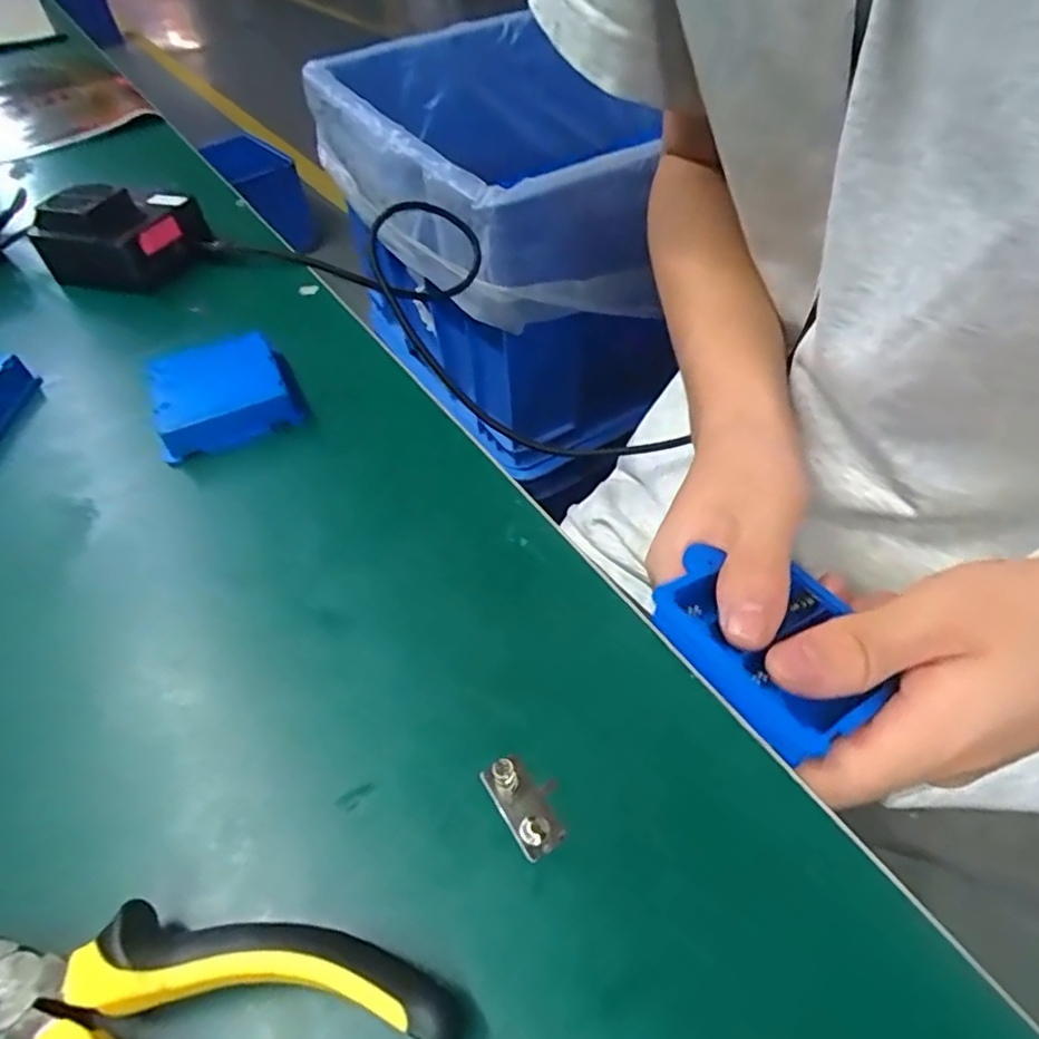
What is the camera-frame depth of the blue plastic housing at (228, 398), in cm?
32.1
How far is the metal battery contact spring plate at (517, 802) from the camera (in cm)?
19.0
